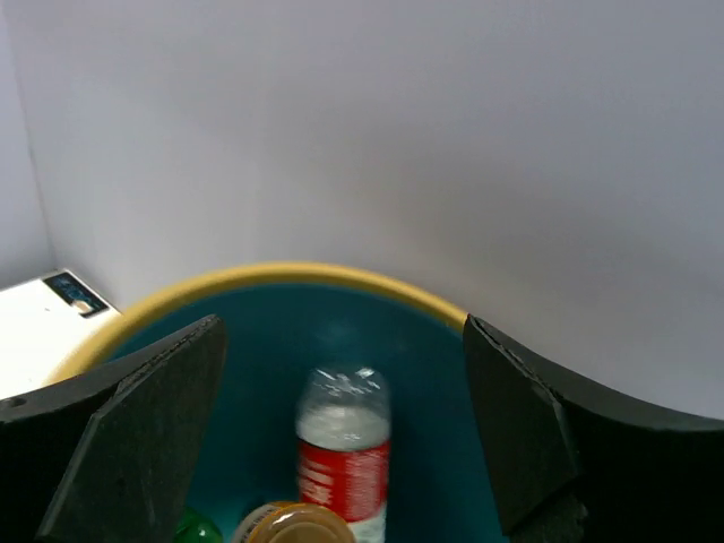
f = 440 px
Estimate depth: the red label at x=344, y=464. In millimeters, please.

288 mm.

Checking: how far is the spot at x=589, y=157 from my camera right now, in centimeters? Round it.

23 cm.

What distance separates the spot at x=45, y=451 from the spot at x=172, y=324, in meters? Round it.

0.19 m.

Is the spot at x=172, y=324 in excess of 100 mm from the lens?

Yes.

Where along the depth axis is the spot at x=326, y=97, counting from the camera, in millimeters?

303 mm.

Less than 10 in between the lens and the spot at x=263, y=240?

No.

